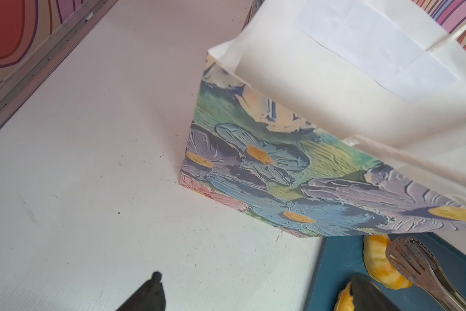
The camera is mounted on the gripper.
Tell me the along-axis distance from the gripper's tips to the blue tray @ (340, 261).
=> 8.4 inches along the approach axis.
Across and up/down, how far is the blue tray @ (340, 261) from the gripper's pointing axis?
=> Go 5.6 inches right and 8.8 inches down.
